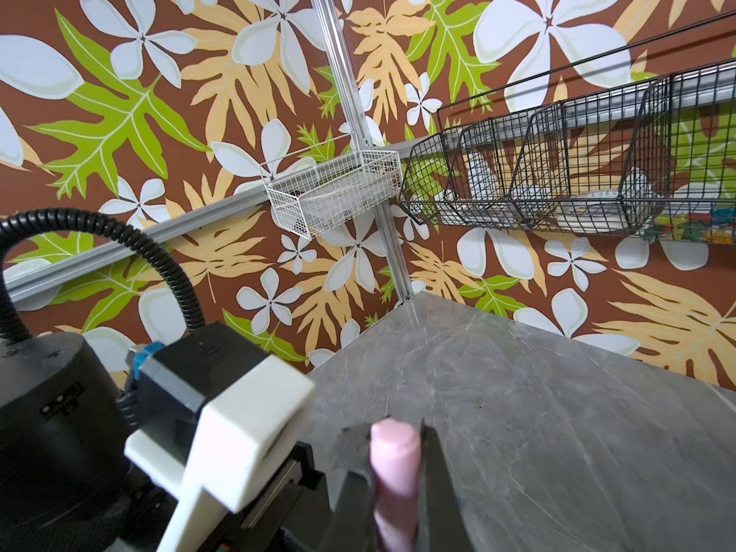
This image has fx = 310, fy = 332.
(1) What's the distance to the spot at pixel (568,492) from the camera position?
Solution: approx. 37.7 cm
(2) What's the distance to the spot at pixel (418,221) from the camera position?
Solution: approx. 78.3 cm
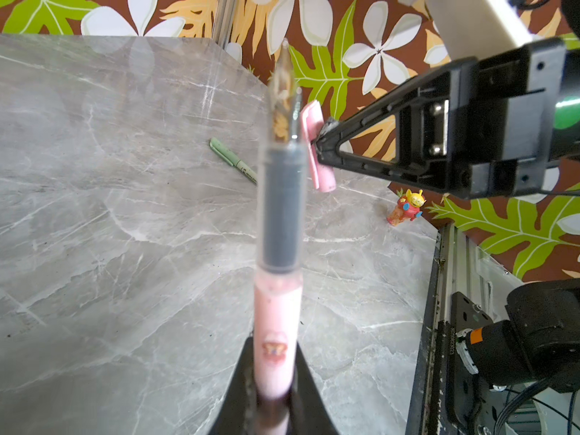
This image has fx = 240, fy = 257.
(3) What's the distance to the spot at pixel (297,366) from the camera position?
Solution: approx. 7.8 cm
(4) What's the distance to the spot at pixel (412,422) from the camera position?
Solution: approx. 27.4 cm
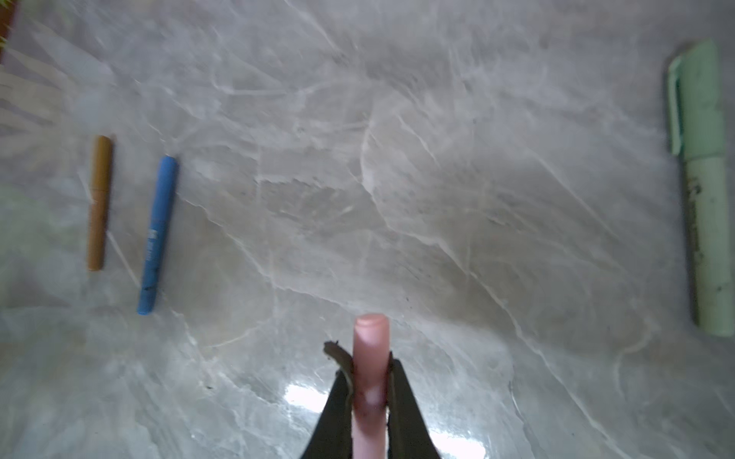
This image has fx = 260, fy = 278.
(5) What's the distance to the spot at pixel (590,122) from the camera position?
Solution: approx. 15.3 cm
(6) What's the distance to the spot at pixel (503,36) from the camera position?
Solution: approx. 17.5 cm
